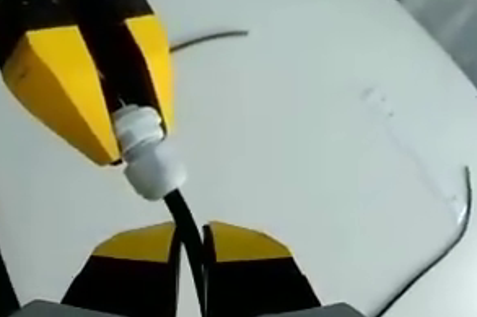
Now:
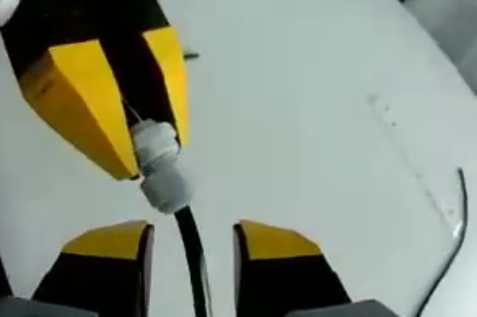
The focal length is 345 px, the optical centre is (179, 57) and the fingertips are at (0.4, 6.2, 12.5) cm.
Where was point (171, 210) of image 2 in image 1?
[158, 195]
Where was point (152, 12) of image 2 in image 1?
[134, 0]
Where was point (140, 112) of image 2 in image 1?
[123, 98]
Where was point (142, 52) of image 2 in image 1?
[124, 39]
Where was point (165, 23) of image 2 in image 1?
[148, 11]
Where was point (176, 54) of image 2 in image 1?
[161, 42]
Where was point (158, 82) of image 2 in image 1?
[141, 67]
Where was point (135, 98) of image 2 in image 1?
[117, 83]
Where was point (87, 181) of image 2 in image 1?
[86, 181]
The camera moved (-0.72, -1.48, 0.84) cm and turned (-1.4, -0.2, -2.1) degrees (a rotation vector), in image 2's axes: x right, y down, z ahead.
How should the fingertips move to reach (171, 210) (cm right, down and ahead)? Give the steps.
Match in image 1: (158, 195)
Lens distortion: too large to triangulate
Estimated depth ≈ 11.4 cm
Right of the camera ≈ -0.3 cm
Down from the camera ≈ 5.4 cm
From the fingertips = (right, down, depth) - fingertips = (-0.3, 5.4, 11.4) - (0.4, 6.2, 12.5) = (-0.7, -0.8, -1.1) cm
Between the fingers? yes
